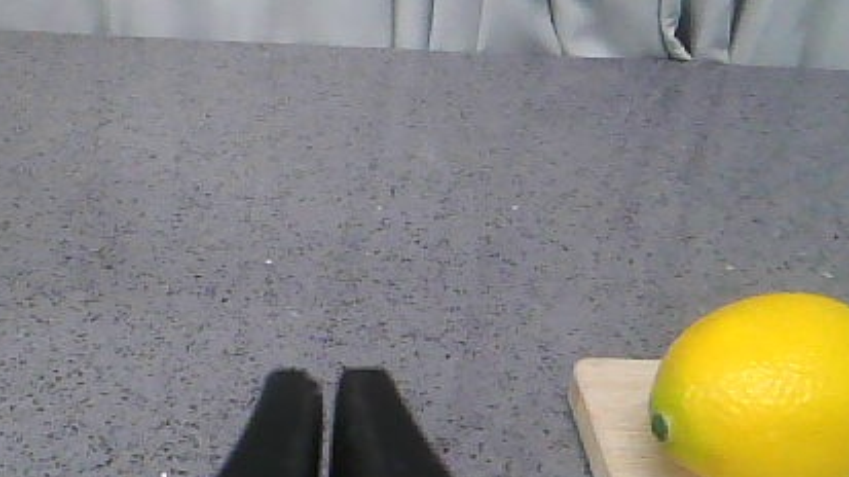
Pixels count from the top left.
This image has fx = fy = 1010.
how much to nudge the hand left or right for the lemon @ (784,395) Answer: right: 14.2 cm
Along the tool's pointing axis, how far past the tip is the lemon @ (784,395)? Answer: 16.9 cm
